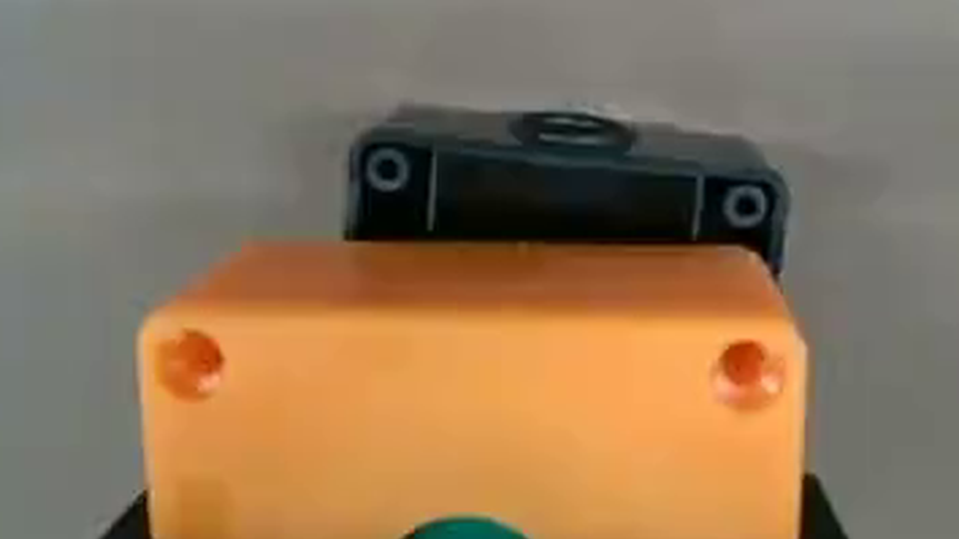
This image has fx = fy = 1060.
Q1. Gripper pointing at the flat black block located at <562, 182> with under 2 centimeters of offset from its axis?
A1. No.

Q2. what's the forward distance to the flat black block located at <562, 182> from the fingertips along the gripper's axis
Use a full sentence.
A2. Counting only the direction the gripper points, the flat black block located at <562, 182> is ahead of the jaw tips by 1.4 centimeters.

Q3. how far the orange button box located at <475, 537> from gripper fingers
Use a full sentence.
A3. Distance from the claw tips to the orange button box located at <475, 537> is estimated at 3.5 centimeters.

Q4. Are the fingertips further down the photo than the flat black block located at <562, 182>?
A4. Yes.

